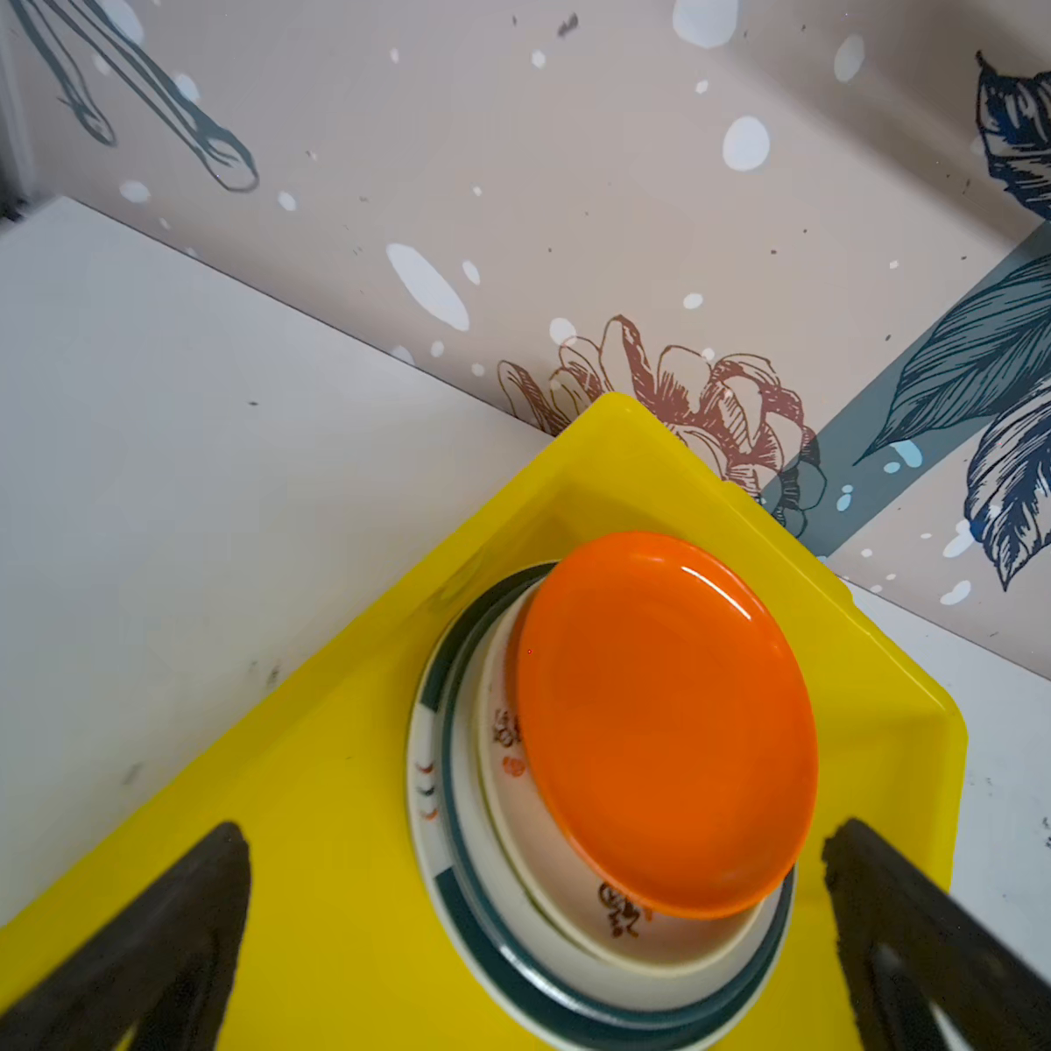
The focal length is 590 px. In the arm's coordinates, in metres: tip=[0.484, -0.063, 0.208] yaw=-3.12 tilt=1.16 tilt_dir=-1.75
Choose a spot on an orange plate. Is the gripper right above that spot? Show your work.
Orange plate: pixel (664, 718)
Where the gripper would land: (339, 932)
Gap right in the image ≈ 0.113 m
Gap up in the image ≈ 0.072 m
Image right, in the arm's axes = (cos(yaw), sin(yaw)) = (cos(-3.12), sin(-3.12)) = (-1.000, -0.022)
Image up, in the arm's axes = (-sin(yaw), cos(yaw)) = (0.022, -1.000)
Move = gap right · image right + gap up · image up = 0.113 · (-1.000, -0.022) + 0.072 · (0.022, -1.000) = (-0.111, -0.074) m
Goal = tip + move = (0.484, -0.063) + (-0.111, -0.074) = (0.373, -0.137) m
Length of the move = √((-0.111)² + (-0.074)²) = 0.133 m
Lined up (within 0.02 m)? 0.133 ≥ 0.02, so no
